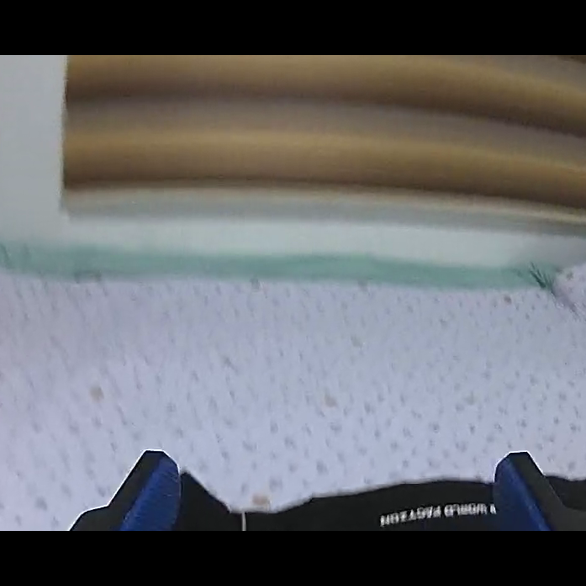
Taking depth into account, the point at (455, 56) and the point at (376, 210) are 418 mm apart.
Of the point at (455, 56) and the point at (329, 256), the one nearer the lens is the point at (455, 56).
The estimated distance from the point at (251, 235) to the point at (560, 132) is 815 mm.
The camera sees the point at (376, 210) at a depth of 1214 mm.
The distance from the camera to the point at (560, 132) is 1129 mm.
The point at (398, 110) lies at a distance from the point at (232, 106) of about 376 mm.
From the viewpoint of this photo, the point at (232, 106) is 1097 mm away.
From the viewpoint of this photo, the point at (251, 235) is 1233 mm away.
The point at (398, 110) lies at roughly 1111 mm from the camera.
